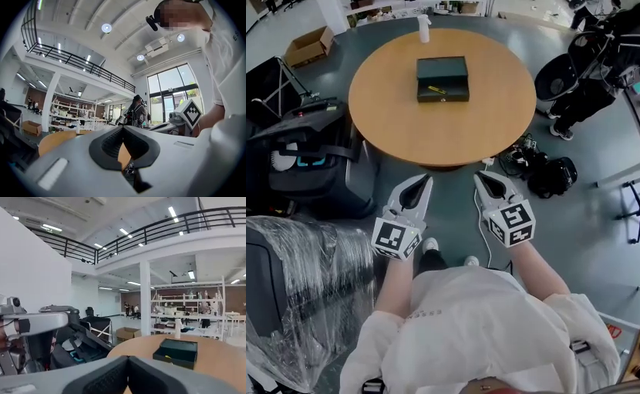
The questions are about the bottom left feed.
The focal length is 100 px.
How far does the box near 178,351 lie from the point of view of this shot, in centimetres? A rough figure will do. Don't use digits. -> Fifty-five centimetres
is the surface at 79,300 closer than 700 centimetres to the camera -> Yes
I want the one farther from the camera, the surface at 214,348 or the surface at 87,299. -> The surface at 87,299
